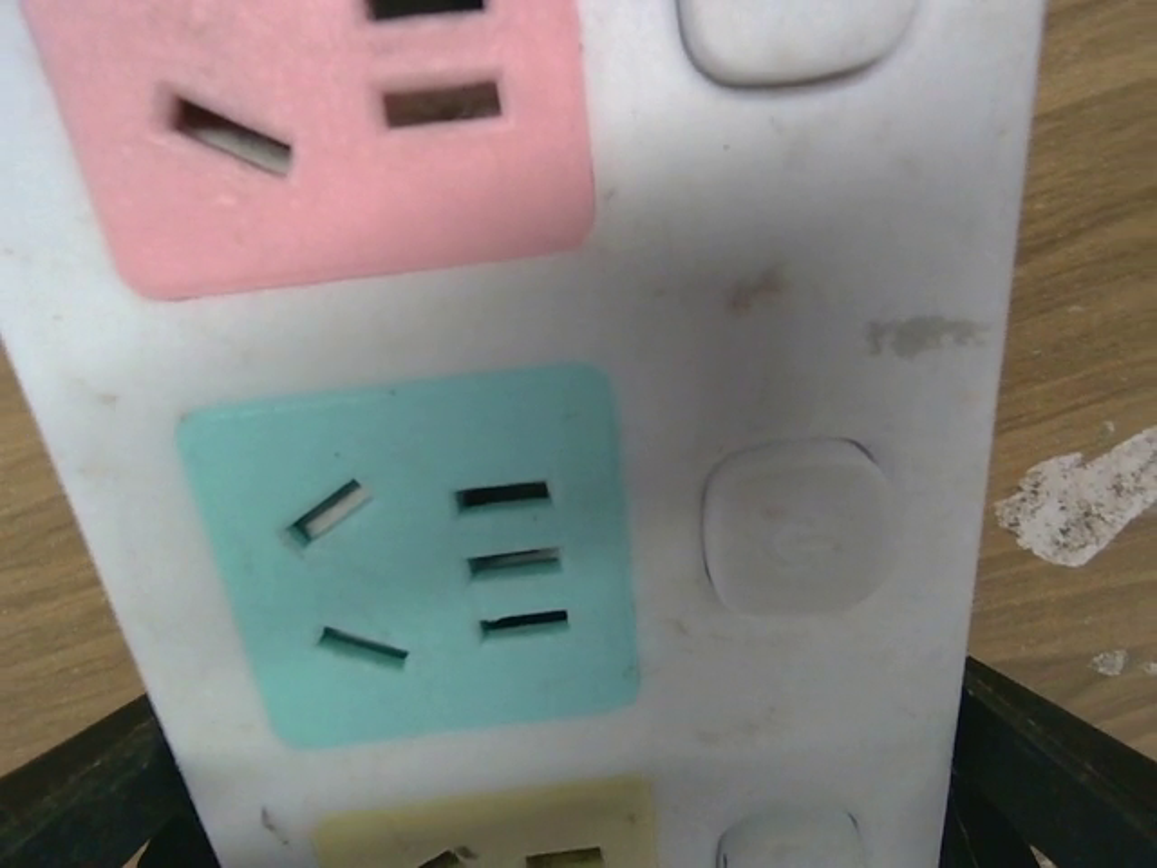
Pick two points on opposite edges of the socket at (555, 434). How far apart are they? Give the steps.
True size ≈ 7.5 cm
Endpoints: (44, 434), (991, 434)
Apparent size = 991 - 44 = 947 px
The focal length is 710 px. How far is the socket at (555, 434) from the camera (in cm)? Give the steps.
Distance = focal length * true size / apparent size = 710 * 7.5 / 947 = 5.6 cm
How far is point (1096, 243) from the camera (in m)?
0.08
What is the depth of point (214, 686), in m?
0.06
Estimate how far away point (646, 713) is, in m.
0.07
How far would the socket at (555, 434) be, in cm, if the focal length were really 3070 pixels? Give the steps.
Distance = focal length * true size / apparent size = 3070 * 7.5 / 947 = 24.3 cm
